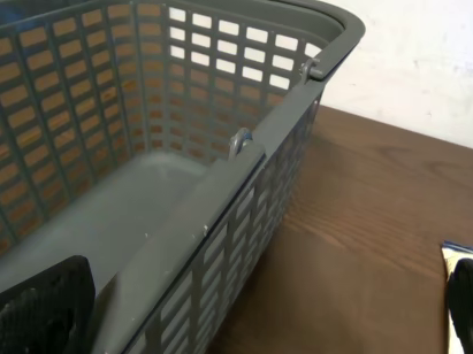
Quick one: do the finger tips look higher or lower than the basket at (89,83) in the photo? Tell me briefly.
The finger tips are lower in the photo.
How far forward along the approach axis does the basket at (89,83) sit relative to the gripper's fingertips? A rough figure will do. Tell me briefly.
The basket at (89,83): 14 in.
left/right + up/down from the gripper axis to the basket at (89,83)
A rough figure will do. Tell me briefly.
You'd move 8 in to the left and 2 in down.
